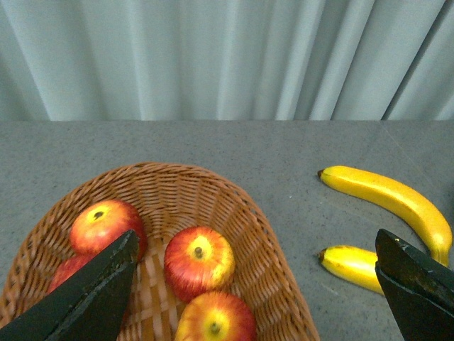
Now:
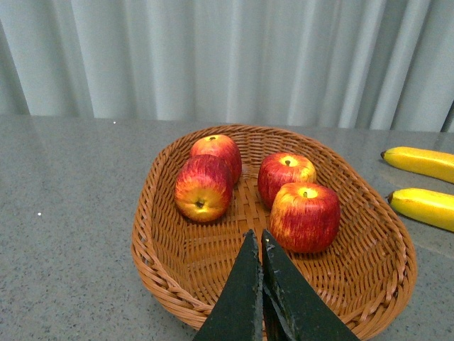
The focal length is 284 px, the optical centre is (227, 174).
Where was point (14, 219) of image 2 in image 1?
out of view
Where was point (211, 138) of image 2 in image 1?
[96, 215]
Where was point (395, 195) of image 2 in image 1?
[326, 256]
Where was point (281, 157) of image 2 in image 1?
[191, 240]
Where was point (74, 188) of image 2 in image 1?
out of view
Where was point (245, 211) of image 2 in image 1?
[152, 300]
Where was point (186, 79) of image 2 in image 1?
[80, 67]
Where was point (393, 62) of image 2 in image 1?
[338, 47]
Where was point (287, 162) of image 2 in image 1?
[198, 250]
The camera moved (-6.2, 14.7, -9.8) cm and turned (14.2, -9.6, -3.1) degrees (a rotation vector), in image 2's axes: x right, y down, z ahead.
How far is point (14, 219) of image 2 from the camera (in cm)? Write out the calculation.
Same point in image 1: out of view, so can't triangulate
Depth by eye: about 34.1 cm
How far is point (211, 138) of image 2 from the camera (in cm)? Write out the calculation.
Same point in image 1: (96, 215)
Lens distortion: small
Corrected for the turn = (96, 215) rotated by (-14.2, 9.6, 3.1) degrees = (140, 280)
Disparity in y = 280 - 138 = 142 px
Pixels from centre = 280 - 174 = 106 px
Depth = (focal length * move down - pixels from centre * move ahead) / disparity = (284 * 14.7 - 106 * (-9.8)) / 142 = (4174.8 - (-1038.8)) / 142 = 5213.6 / 142 = 36.7 cm
